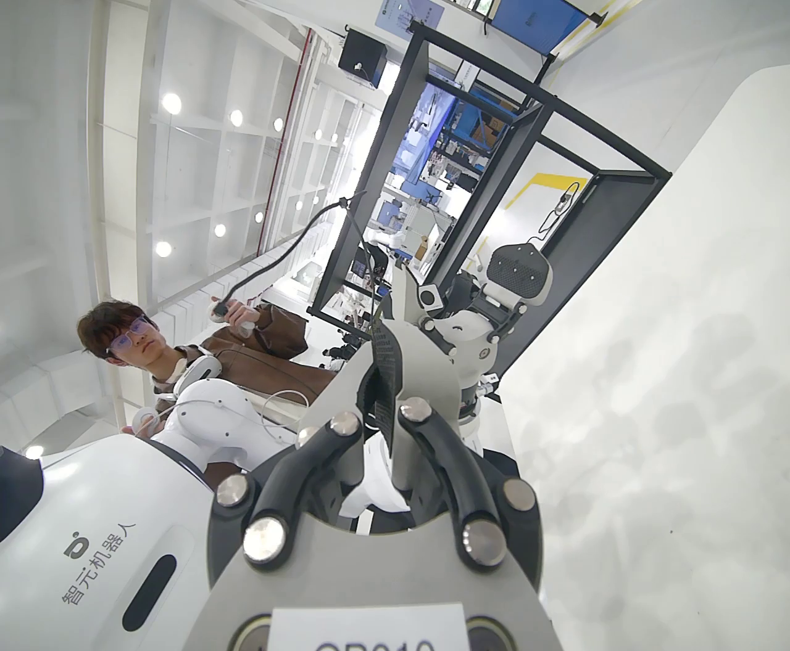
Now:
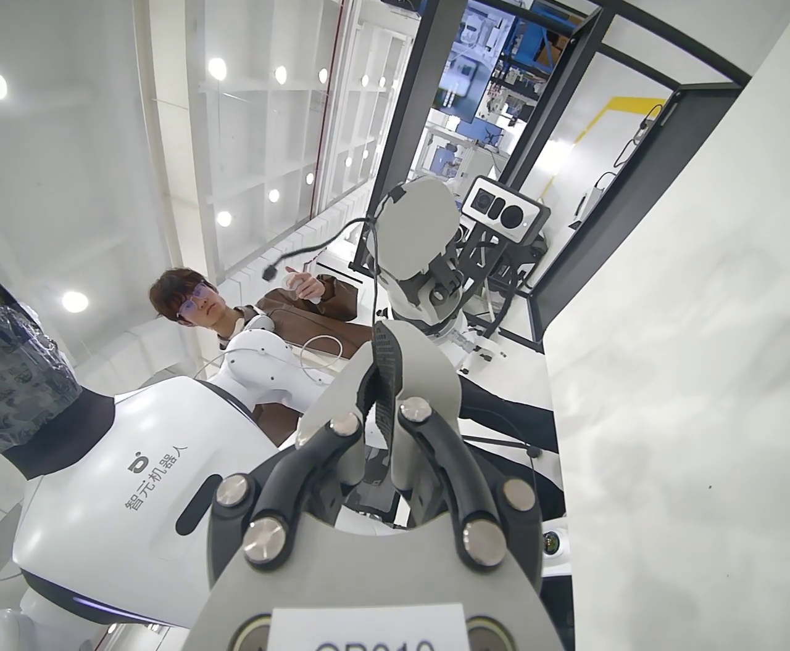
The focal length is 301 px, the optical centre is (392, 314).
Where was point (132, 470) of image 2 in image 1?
[69, 555]
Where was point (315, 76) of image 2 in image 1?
[270, 124]
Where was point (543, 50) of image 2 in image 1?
[478, 128]
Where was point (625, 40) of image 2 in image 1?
[550, 128]
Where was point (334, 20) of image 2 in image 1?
[292, 76]
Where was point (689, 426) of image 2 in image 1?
[643, 471]
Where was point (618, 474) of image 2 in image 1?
[585, 519]
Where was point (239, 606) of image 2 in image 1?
on the gripper
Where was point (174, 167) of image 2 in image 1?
[110, 195]
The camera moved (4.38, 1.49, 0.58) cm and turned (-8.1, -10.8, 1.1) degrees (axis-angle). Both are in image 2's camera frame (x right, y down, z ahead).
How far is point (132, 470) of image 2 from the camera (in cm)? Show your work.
In image 1: (69, 555)
Lens distortion: too large to triangulate
Estimated depth ≈ 30.2 cm
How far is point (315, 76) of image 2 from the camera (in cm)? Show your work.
In image 1: (270, 124)
Lens distortion: too large to triangulate
Estimated depth ≈ 383.3 cm
